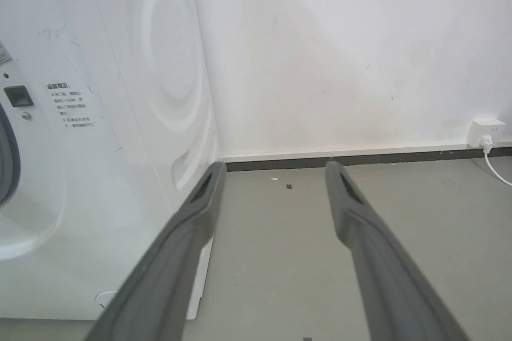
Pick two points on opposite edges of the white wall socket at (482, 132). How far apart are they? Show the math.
True size ≈ 10.3 cm
Endpoints: (470, 127), (498, 139)
Apparent size = √((498 - 470)² + (139 - 127)²) = 30 px
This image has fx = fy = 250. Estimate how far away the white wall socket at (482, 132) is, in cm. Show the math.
Distance = focal length × true size / apparent size = 250 × 10.3 / 30 = 85.8 cm
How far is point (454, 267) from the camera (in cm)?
57.7
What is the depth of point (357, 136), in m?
0.860
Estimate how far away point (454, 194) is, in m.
0.771
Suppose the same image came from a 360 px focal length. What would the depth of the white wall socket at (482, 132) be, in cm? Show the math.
Distance = focal length × true size / apparent size = 360 × 10.3 / 30 = 123.6 cm
